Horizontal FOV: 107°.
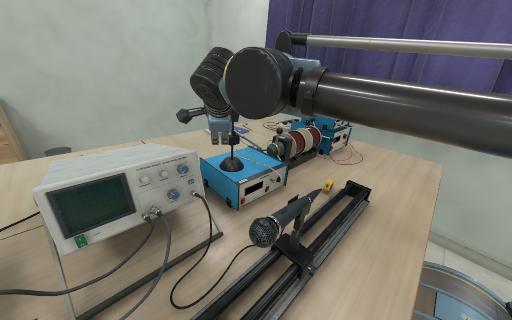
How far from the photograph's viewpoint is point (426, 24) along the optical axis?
142.7 cm

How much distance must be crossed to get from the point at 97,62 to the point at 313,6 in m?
2.719

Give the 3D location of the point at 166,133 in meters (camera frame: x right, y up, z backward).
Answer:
(-1.614, 0.478, -3.430)

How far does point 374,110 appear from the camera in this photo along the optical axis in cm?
21.3

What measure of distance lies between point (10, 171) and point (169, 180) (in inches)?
36.44

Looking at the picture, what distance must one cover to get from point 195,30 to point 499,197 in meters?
4.120

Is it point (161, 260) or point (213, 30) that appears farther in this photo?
point (213, 30)

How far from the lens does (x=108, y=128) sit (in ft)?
9.191

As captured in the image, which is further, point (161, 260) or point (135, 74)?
point (135, 74)

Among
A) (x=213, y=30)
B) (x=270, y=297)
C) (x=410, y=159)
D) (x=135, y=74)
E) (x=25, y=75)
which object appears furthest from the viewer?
(x=213, y=30)

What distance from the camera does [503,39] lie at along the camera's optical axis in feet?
3.959

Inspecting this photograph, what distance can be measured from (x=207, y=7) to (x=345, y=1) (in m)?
2.427

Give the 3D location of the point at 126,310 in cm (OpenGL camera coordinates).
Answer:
(-27.9, -32.5, -41.0)

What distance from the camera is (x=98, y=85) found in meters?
2.556

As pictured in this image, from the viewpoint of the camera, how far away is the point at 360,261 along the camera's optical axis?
56.2 cm

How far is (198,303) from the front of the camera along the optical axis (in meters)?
0.433

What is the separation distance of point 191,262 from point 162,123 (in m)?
3.285

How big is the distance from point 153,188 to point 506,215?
2.373 meters

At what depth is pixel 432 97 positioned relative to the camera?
188 millimetres

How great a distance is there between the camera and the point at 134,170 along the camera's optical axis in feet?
1.436

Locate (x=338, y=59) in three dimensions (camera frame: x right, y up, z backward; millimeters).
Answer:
(828, 1009, -1910)

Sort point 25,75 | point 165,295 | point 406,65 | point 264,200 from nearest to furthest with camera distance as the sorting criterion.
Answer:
point 165,295 → point 264,200 → point 406,65 → point 25,75
